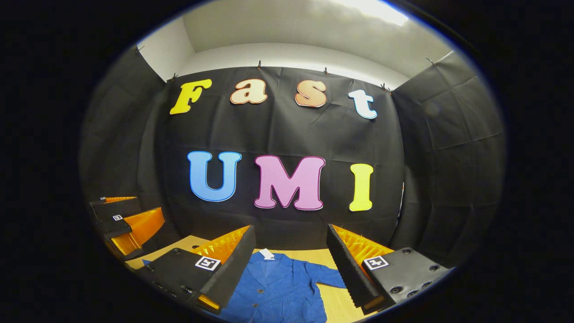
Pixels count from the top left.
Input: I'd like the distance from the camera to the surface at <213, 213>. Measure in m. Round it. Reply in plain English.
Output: As far as I can tell, the surface at <213, 213> is 0.73m from the camera.
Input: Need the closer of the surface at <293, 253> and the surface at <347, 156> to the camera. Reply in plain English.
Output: Comparing the surface at <293, 253> with the surface at <347, 156>, the nearer to the camera is the surface at <293, 253>.
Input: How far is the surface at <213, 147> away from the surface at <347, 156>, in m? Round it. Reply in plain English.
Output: The segment joining the surface at <213, 147> and the surface at <347, 156> has a length of 0.80m.
